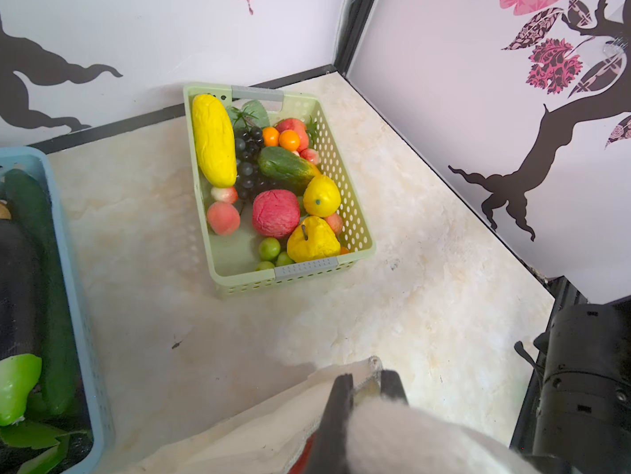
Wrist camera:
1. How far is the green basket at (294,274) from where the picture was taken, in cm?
36.0 cm
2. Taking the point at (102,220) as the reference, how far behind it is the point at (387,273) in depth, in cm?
7.3 cm
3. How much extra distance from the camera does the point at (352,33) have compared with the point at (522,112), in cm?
17.7 cm
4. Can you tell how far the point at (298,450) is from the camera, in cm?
17.0 cm
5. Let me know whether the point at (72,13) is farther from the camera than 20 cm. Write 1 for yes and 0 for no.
1
